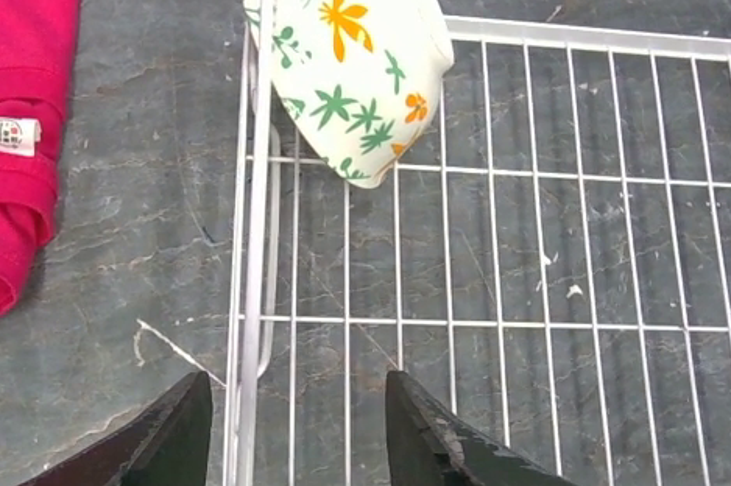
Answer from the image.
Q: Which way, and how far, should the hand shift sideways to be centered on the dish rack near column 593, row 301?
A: Approximately 17.6 cm right.
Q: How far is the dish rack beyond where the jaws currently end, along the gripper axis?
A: 15.3 cm ahead.
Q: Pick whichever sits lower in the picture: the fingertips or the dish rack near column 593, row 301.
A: The fingertips are lower in the picture.
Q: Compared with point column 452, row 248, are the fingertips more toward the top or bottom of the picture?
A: The fingertips are nearer the bottom of the picture than point column 452, row 248.
